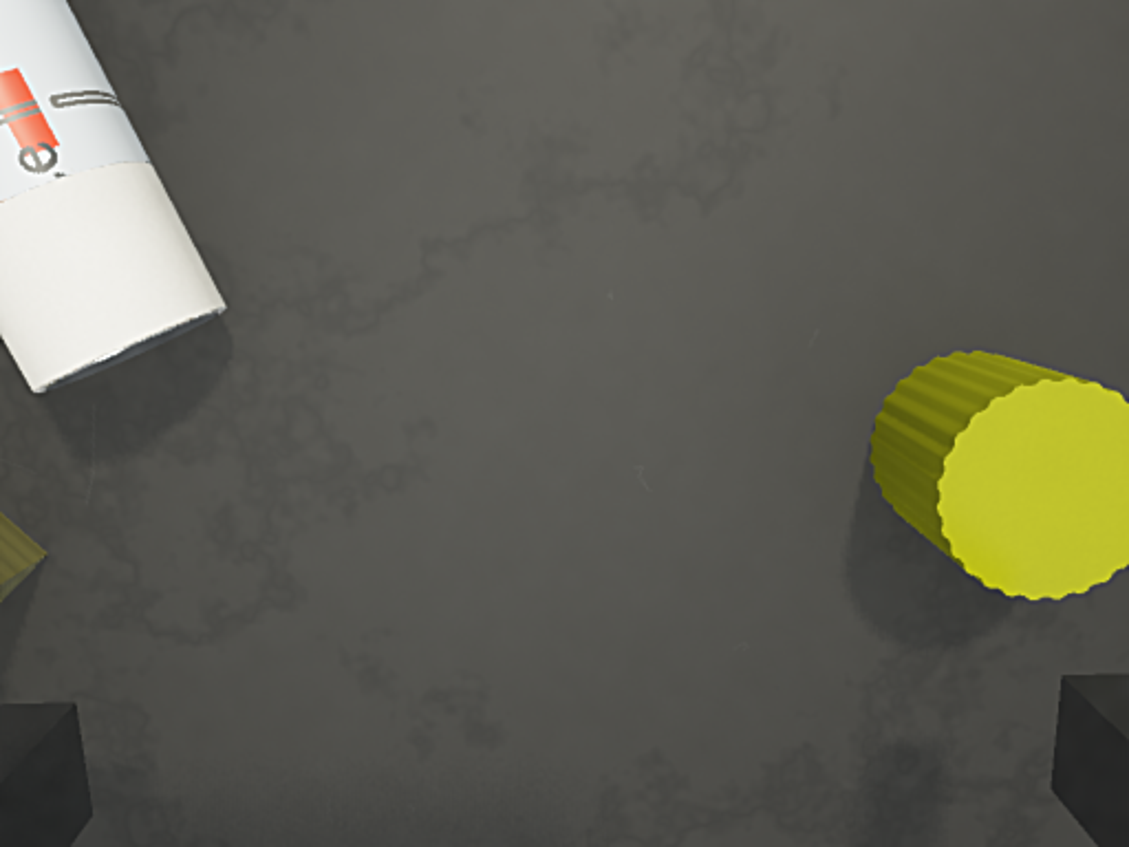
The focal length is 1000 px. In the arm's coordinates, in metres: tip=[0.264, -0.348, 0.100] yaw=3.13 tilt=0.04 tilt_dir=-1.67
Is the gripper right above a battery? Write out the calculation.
Battery: pixel (82, 212)
Spot straight below the gripper: (566, 599)
Offset right in the image ≈ -0.056 m
Offset up in the image ≈ 0.058 m
Image right, in the arm's axes = (cos(yaw), sin(yaw)) = (cos(3.13), sin(3.13)) = (-1.000, 0.012)
Image up, in the arm's axes = (-sin(yaw), cos(yaw)) = (-0.012, -1.000)
Move = offset right × image right + offset up × image up = -0.056 × (-1.000, 0.012) + 0.058 × (-0.012, -1.000) = (0.055, -0.059) m
Goal = tip + move = (0.264, -0.348) + (0.055, -0.059) = (0.319, -0.407) m
Length of the move = √(0.055² + (-0.059)²) = 0.081 m
Lined up (within 0.02 m)? 0.081 ≥ 0.02, so no
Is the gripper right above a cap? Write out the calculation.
Cap: pixel (1011, 470)
Spot straight below the gripper: (566, 599)
Offset right in the image ≈ 0.055 m
Offset up in the image ≈ 0.026 m
Image right, in the arm's axes = (cos(yaw), sin(yaw)) = (cos(3.13), sin(3.13)) = (-1.000, 0.012)
Image up, in the arm's axes = (-sin(yaw), cos(yaw)) = (-0.012, -1.000)
Move = offset right × image right + offset up × image up = 0.055 × (-1.000, 0.012) + 0.026 × (-0.012, -1.000) = (-0.055, -0.025) m
Goal = tip + move = (0.264, -0.348) + (-0.055, -0.025) = (0.209, -0.373) m
Length of the move = √((-0.055)² + (-0.025)²) = 0.060 m
Lined up (within 0.02 m)? 0.060 ≥ 0.02, so no
